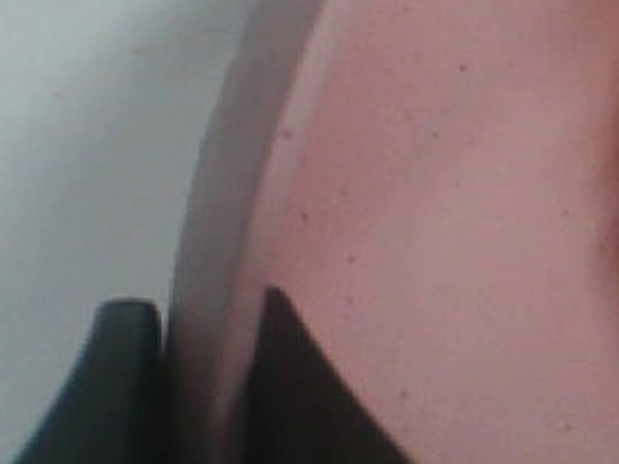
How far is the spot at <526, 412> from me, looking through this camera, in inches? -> 6.2 in.
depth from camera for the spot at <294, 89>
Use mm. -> 97 mm.
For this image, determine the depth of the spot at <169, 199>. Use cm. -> 27.0 cm.
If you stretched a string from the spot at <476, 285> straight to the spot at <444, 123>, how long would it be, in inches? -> 0.9 in.
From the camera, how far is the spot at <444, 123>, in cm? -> 14.4 cm.
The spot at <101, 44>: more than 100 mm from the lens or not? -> Yes.
